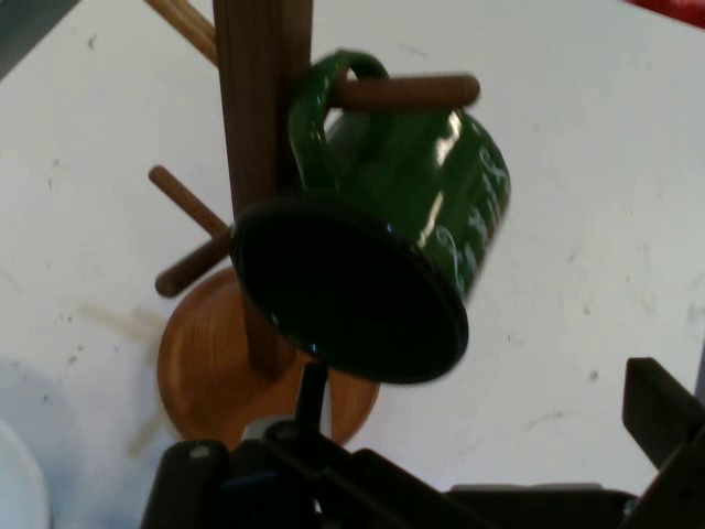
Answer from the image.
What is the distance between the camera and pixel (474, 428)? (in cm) Its depth is about 44.2 cm.
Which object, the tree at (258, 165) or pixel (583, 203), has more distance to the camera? Pixel (583, 203) is further.
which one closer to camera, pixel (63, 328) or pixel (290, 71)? I'd say pixel (290, 71).
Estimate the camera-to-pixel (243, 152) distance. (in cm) Estimated at 24.9 cm.
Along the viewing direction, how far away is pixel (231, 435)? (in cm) The camera is 41.7 cm from pixel (231, 435).
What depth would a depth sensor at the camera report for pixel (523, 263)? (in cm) Around 50.7 cm.
